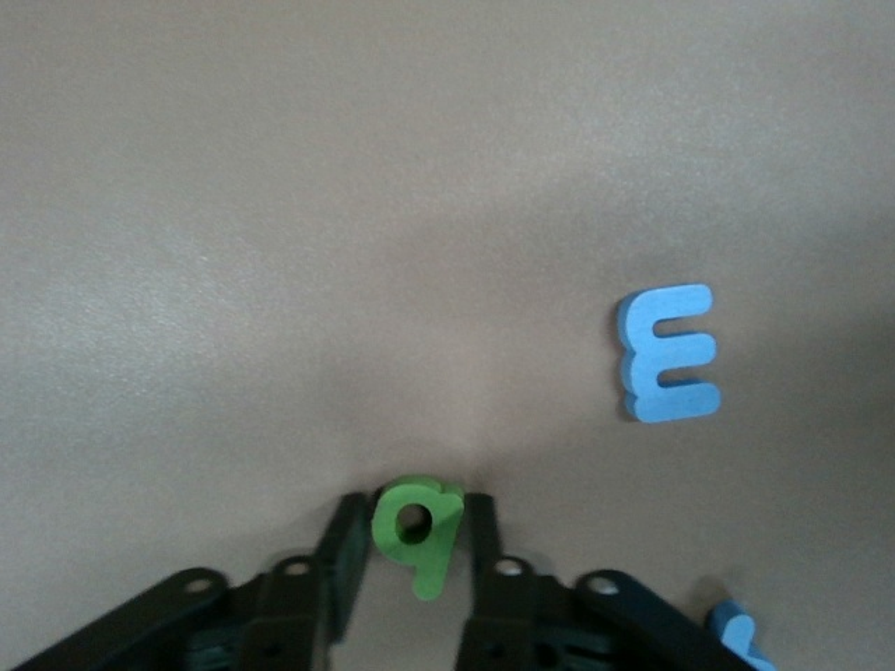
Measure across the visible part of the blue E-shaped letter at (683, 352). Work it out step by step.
Physical size ≈ 2.4 cm
Opposite edges: (624, 356), (715, 350)
Size in the image = √((715 - 624)² + (356 - 350)²) = 91 px
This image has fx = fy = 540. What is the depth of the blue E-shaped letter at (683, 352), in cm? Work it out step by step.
Depth = focal length × physical size / size in the image = 540 × 2.4 / 91 = 14.2 cm
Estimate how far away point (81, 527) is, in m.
0.153
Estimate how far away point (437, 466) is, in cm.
15.4
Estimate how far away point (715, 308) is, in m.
0.151
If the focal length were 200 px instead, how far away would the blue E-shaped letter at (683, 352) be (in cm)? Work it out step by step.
Depth = focal length × physical size / size in the image = 200 × 2.4 / 91 = 5.3 cm
